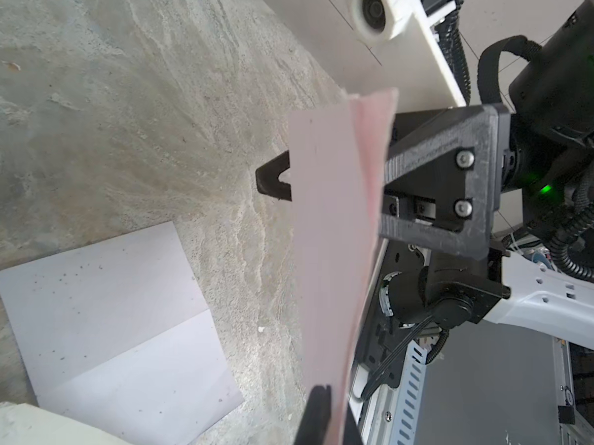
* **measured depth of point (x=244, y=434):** 30 centimetres
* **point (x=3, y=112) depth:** 28 centimetres
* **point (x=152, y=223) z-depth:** 32 centimetres
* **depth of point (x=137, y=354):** 28 centimetres
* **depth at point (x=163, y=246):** 31 centimetres
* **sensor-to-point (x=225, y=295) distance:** 33 centimetres
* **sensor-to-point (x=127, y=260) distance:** 29 centimetres
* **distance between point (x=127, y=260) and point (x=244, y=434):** 18 centimetres
